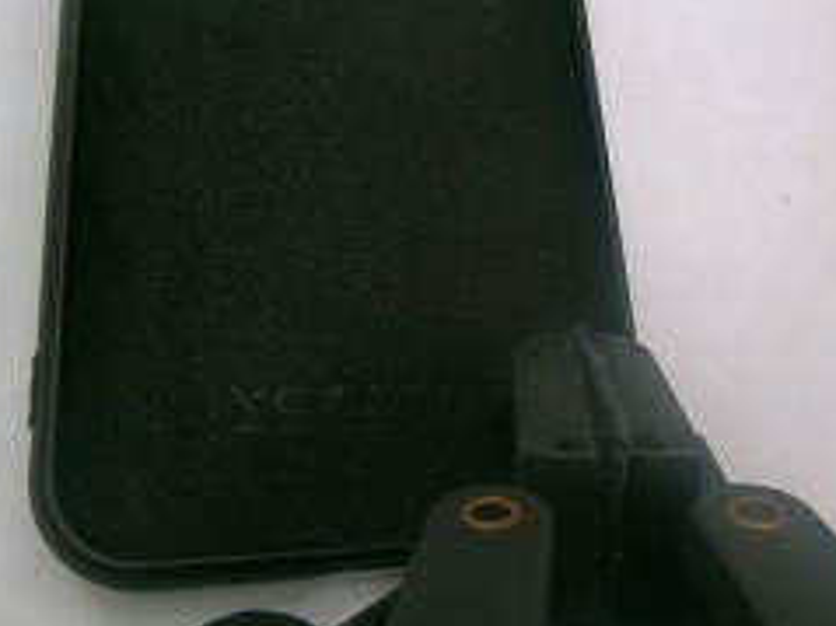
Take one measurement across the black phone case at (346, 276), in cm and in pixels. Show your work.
Actual size ≈ 8.3 cm
Edge pixels: (47, 276), (620, 276)
Size in the image = 620 - 47 = 573 px
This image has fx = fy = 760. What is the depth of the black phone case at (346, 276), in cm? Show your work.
Depth = focal length * actual size / size in the image = 760 * 8.3 / 573 = 11.0 cm
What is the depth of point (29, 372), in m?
0.094
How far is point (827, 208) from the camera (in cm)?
15.1
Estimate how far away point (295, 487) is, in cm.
9.8
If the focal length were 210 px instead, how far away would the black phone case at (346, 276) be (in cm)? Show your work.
Depth = focal length * actual size / size in the image = 210 * 8.3 / 573 = 3.0 cm
